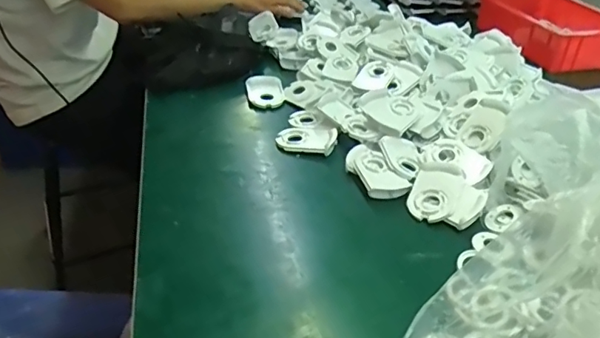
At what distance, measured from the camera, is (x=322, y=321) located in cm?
47.9

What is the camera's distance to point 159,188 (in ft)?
2.05

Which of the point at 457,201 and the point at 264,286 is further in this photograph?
the point at 457,201

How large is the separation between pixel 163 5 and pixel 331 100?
1.592 feet

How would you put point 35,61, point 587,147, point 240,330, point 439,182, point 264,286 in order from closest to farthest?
point 240,330
point 264,286
point 587,147
point 439,182
point 35,61

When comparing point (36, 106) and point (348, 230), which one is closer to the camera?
point (348, 230)

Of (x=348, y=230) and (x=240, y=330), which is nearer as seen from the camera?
(x=240, y=330)

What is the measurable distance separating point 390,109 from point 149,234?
386 mm

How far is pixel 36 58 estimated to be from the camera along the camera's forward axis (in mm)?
1122

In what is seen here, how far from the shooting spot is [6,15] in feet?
3.64

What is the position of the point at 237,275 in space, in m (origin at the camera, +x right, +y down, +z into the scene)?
(-0.061, 0.104, 0.508)

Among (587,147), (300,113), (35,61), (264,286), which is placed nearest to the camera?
(264,286)

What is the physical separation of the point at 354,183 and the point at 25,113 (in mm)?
910

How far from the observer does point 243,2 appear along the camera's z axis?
3.698ft

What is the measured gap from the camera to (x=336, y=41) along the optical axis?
38.47 inches

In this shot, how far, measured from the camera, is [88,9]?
109.1 cm

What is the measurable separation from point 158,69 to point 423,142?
459 mm

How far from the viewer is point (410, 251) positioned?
567 mm

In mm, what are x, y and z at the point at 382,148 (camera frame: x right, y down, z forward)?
(114, -28, 701)

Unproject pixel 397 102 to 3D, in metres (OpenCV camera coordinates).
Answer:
(0.146, -0.099, 0.762)

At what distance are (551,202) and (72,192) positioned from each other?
1.76m

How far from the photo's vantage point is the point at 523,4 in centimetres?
126.9

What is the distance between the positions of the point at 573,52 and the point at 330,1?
1.999 ft
